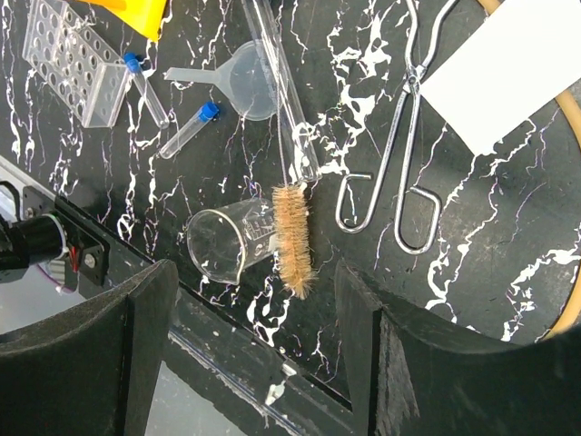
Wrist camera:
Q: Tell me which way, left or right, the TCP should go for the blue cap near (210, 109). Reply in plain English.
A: Left, judging by the image.
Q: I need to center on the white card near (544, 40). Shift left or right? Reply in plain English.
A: It's right for the white card.
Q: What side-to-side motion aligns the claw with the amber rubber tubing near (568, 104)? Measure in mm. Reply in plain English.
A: Approximately 175 millimeters right.
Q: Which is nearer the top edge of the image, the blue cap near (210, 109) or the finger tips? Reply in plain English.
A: The blue cap near (210, 109) is closer to the top edge than the finger tips.
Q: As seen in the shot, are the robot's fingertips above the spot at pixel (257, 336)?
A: Yes.
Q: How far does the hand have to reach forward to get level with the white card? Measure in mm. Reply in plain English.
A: The white card: 127 millimeters.
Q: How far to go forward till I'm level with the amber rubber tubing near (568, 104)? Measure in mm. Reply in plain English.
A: 106 millimeters along the approach axis.
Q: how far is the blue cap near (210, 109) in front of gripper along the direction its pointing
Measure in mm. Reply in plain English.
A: 222 millimeters from the fingertips.
